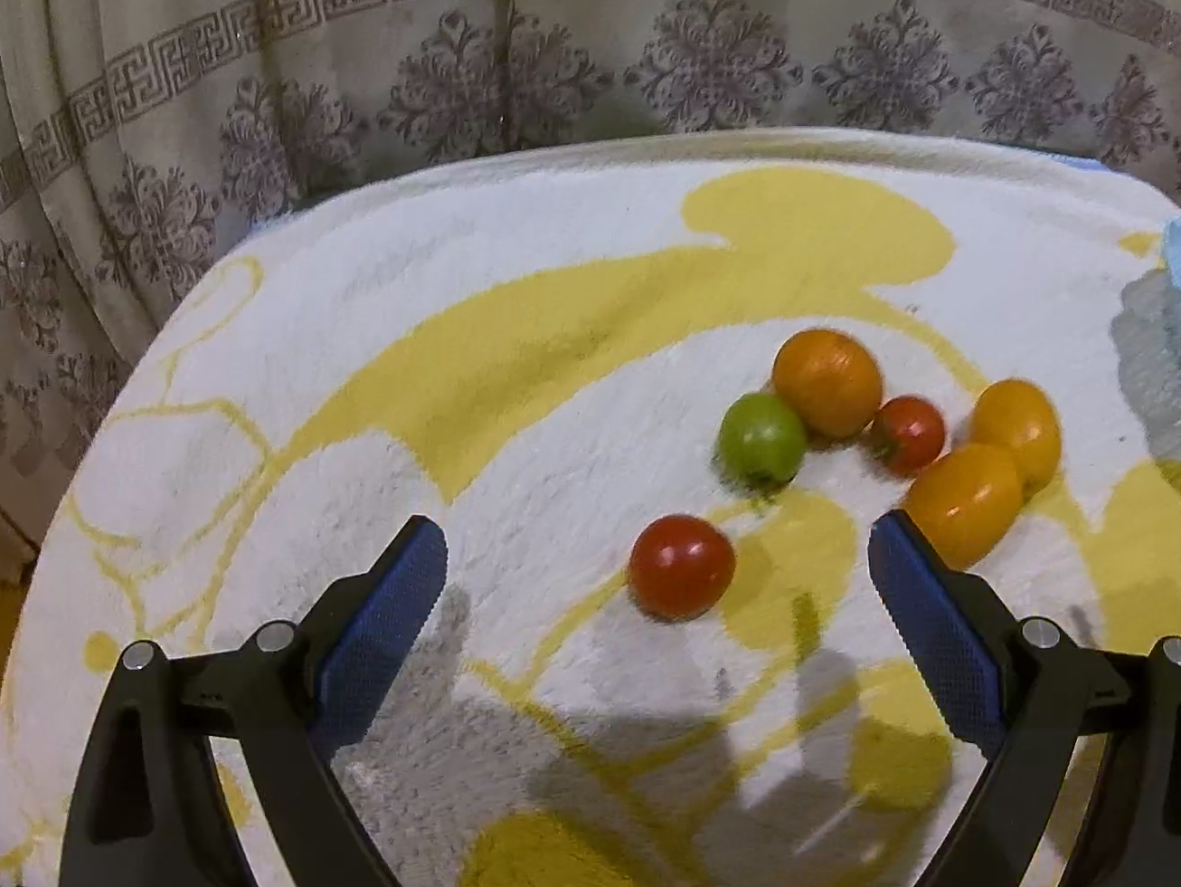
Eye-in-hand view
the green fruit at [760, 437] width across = 2.8 centimetres.
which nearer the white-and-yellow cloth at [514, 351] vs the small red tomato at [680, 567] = The small red tomato.
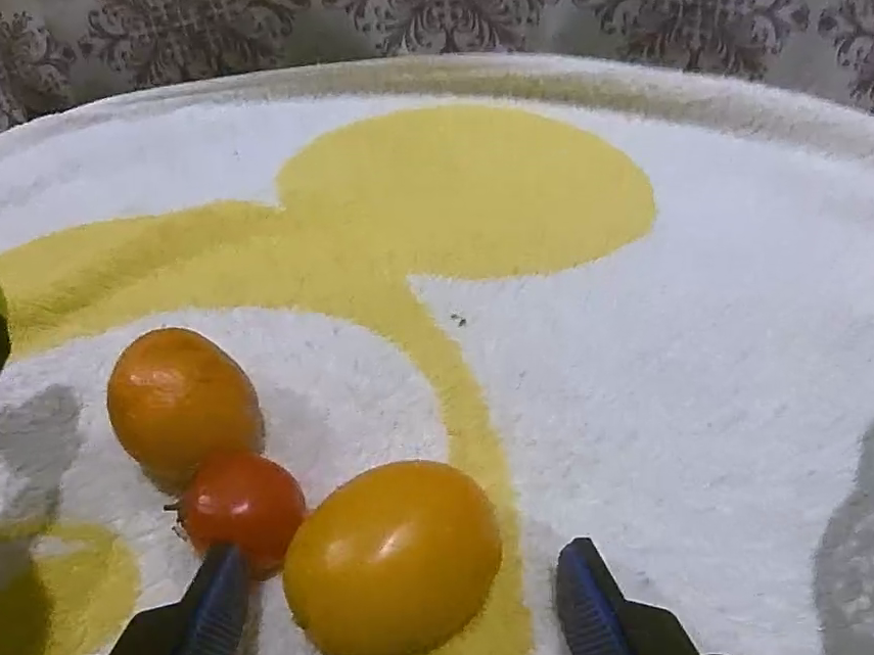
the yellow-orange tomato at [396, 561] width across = 4.2 centimetres.
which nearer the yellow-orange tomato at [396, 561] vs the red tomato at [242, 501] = The yellow-orange tomato.
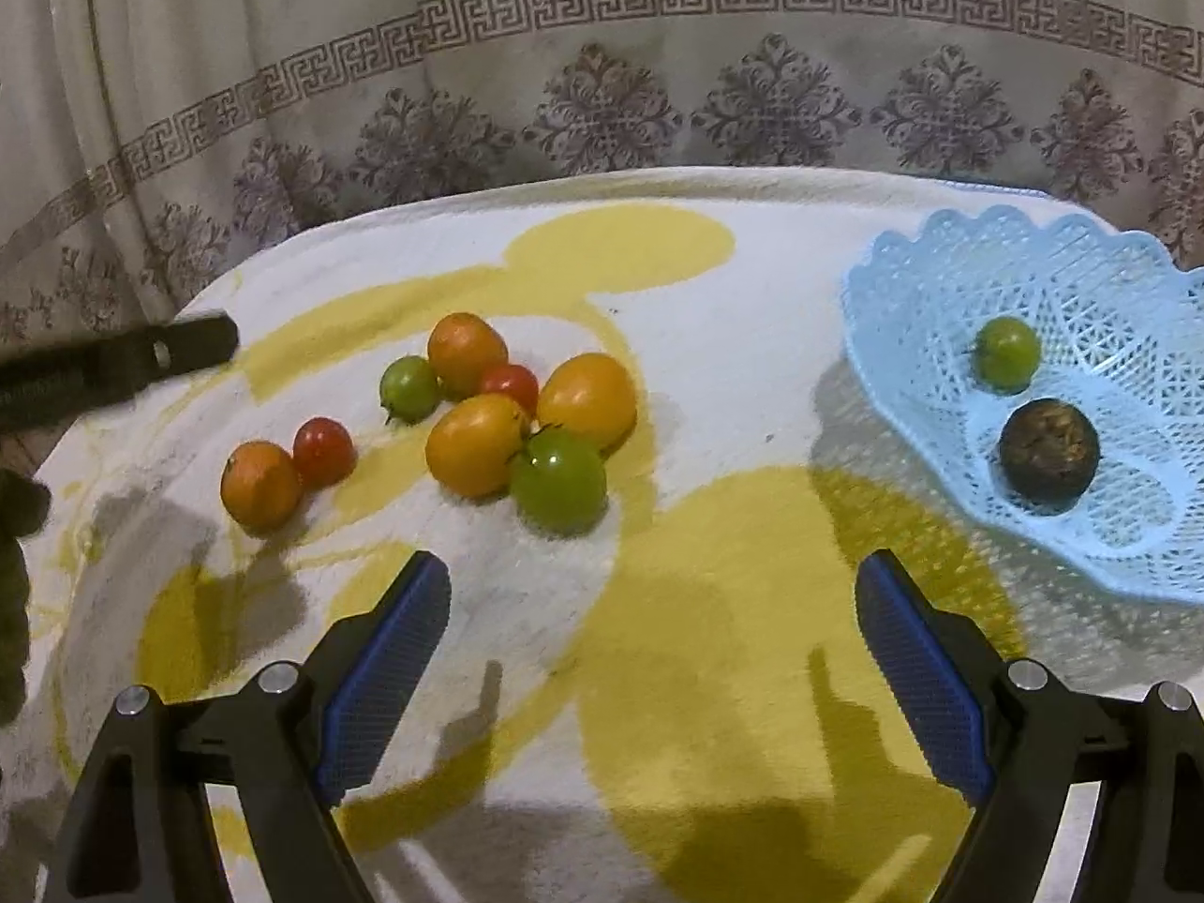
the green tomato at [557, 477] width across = 3.2 centimetres.
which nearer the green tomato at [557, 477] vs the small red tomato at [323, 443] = The green tomato.
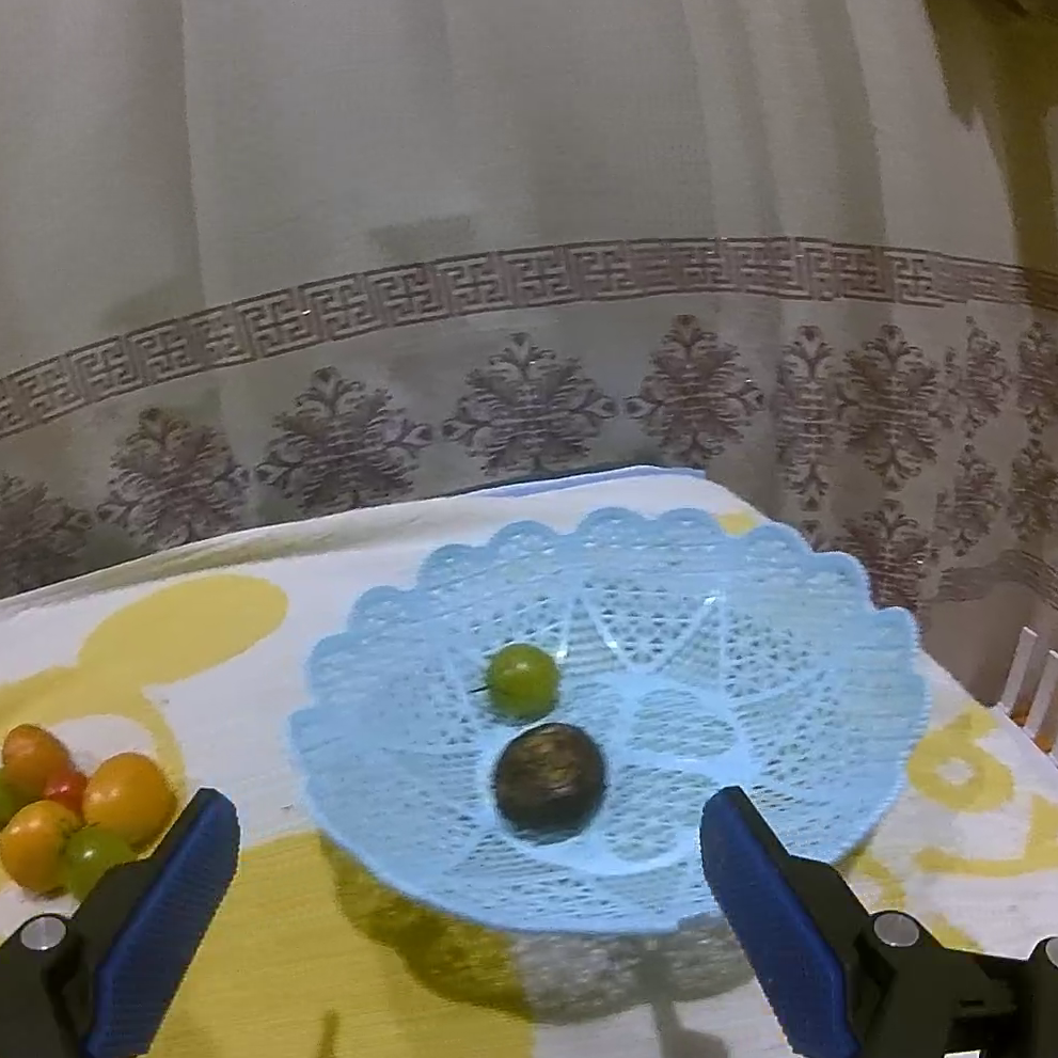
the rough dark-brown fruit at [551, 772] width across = 3.7 centimetres.
